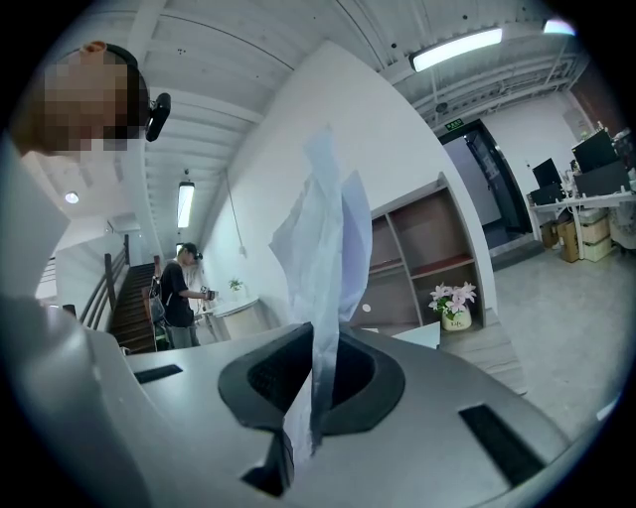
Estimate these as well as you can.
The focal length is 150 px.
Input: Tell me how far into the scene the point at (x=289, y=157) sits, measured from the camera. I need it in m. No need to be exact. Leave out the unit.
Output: 1.03
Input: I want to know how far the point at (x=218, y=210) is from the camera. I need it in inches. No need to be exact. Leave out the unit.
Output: 86
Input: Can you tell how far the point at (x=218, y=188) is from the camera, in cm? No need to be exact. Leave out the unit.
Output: 209
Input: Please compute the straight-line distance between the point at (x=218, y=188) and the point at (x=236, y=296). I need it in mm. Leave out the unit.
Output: 1756
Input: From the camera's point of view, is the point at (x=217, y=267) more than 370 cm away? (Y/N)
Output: N.
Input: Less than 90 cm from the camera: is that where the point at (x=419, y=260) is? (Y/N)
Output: Y.
